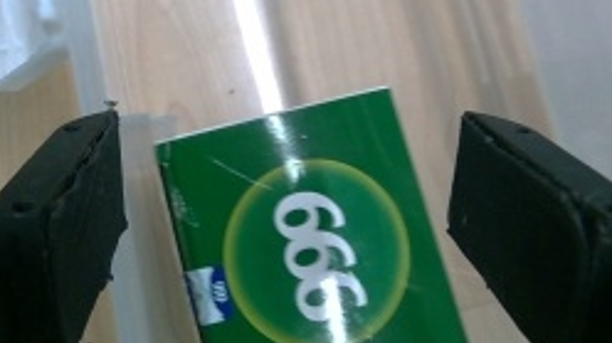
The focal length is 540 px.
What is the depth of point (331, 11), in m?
0.256
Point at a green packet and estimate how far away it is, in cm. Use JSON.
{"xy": [331, 329], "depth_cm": 14.9}
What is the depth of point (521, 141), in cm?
8.5
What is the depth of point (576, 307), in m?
0.068
